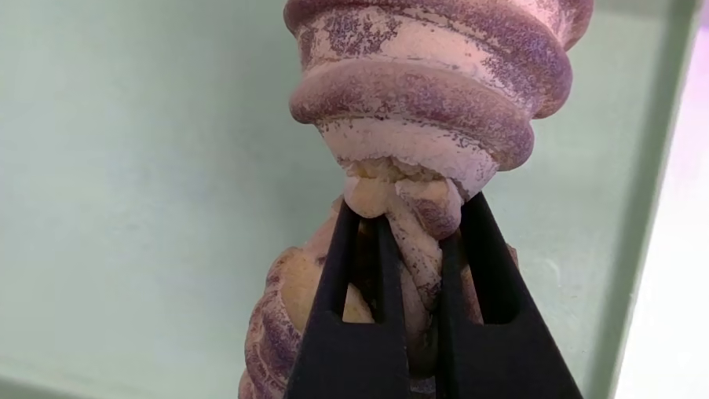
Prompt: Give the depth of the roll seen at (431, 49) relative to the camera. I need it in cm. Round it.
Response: ~8 centimetres.

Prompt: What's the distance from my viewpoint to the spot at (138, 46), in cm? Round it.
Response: ~24 centimetres.

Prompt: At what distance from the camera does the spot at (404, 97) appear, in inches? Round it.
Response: ~3 inches.

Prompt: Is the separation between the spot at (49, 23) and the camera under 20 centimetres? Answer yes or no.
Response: No.

